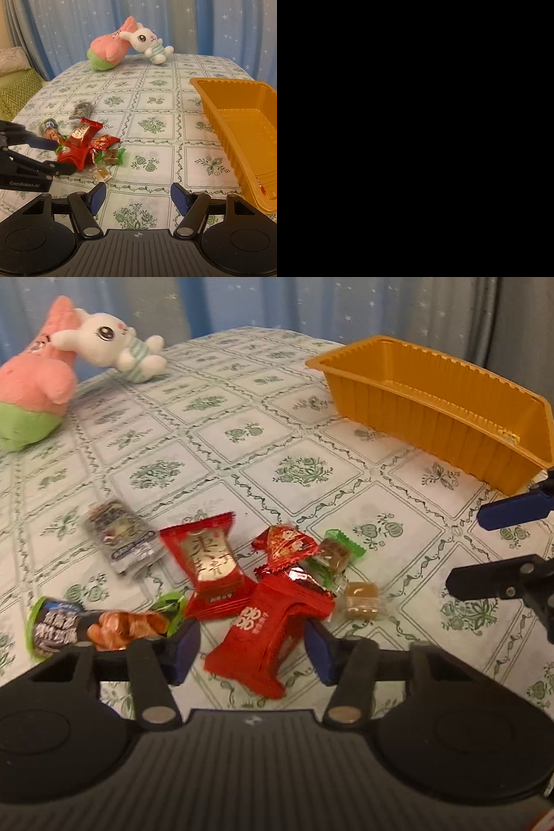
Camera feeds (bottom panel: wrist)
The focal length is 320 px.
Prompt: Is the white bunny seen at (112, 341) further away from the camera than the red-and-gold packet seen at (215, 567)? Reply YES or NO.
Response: YES

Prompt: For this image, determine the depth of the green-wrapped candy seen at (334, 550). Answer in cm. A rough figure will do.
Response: 20 centimetres

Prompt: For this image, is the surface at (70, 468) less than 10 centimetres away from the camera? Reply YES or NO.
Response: NO

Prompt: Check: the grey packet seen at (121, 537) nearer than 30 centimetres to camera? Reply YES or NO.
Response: YES

